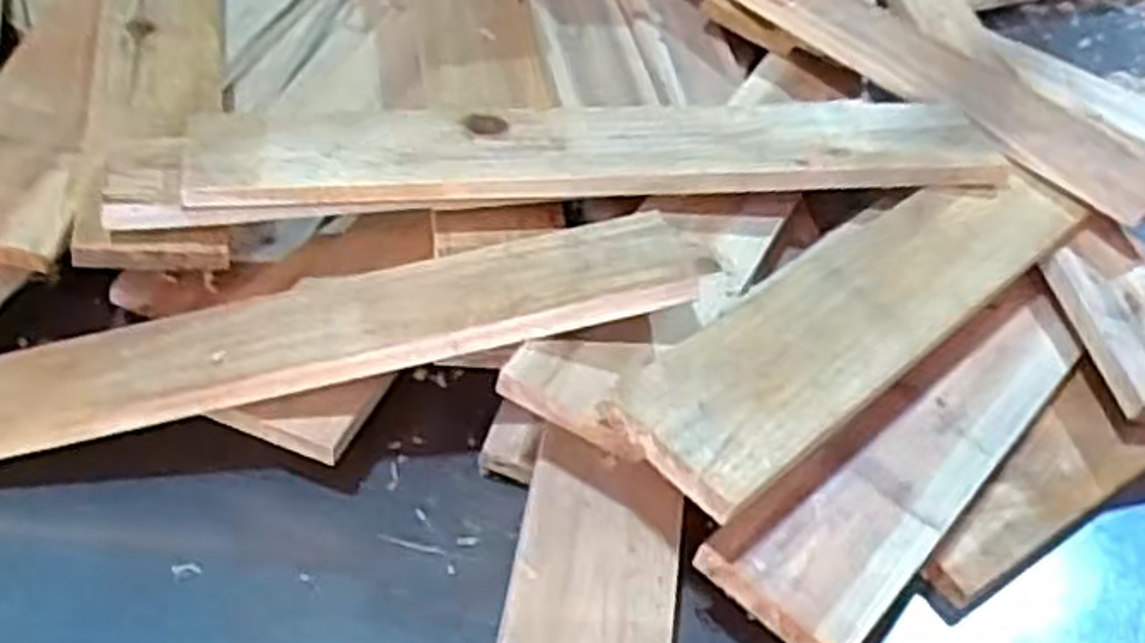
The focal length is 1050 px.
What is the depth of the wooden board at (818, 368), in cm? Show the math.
Edge pixels: (657, 472), (1024, 171)
Physical span ≈ 25.9 cm
Apparent span = √((1024 - 657)² + (472 - 171)²) = 475 px
Distance from the camera = focal length · physical span / apparent span = 1050 · 25.9 / 475 = 57.3 cm
